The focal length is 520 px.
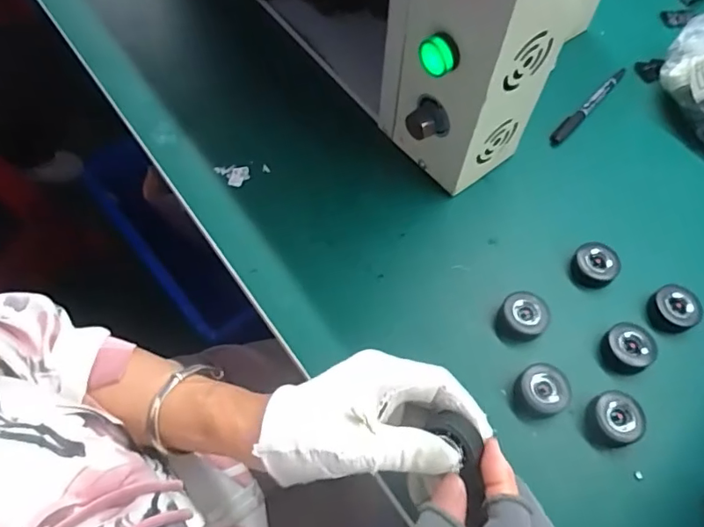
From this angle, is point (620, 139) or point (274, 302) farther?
point (620, 139)

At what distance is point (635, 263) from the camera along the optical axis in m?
0.456

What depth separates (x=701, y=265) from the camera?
455 millimetres

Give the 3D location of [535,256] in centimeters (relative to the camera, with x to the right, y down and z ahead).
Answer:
(16.1, -0.6, 45.6)

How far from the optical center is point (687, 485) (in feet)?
1.222

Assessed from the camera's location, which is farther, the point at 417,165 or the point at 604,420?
the point at 417,165

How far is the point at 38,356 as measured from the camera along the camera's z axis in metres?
0.379

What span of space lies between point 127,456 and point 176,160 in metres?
0.269

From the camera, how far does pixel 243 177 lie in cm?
48.9

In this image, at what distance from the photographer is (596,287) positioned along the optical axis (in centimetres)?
44.2

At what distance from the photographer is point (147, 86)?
0.539m

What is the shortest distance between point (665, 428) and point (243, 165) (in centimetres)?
41.2

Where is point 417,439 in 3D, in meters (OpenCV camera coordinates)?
(0.039, 0.105, 0.320)

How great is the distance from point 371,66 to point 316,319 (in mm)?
256

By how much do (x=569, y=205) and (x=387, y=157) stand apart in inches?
6.97

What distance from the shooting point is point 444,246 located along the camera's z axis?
0.460 m

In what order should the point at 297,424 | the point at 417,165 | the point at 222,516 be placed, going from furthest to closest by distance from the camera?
the point at 417,165, the point at 222,516, the point at 297,424

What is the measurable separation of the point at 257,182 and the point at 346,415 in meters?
0.255

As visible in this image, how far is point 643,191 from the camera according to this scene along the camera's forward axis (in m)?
0.492

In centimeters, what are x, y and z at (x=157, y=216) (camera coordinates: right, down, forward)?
(-39.3, -9.7, 107.5)

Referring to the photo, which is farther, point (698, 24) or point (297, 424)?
point (698, 24)

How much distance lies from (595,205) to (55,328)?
461mm

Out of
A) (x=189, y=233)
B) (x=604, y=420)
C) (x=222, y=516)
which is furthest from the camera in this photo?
(x=189, y=233)
